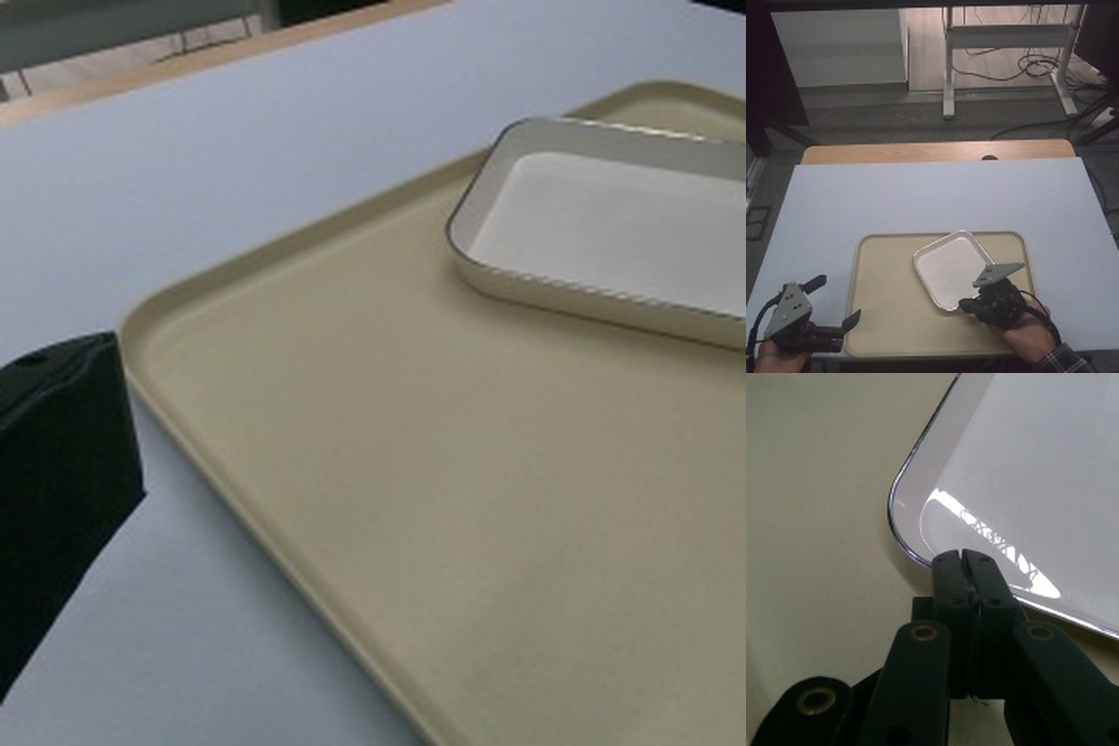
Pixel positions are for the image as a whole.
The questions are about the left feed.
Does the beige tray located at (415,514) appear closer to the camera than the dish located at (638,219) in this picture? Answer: yes
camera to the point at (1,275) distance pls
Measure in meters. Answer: 0.307 m
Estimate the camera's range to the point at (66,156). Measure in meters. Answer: 0.392 m
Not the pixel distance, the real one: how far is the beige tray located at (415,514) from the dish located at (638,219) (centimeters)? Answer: 19.7 cm
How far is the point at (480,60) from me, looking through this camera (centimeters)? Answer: 47.4 cm
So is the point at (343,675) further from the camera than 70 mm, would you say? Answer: yes
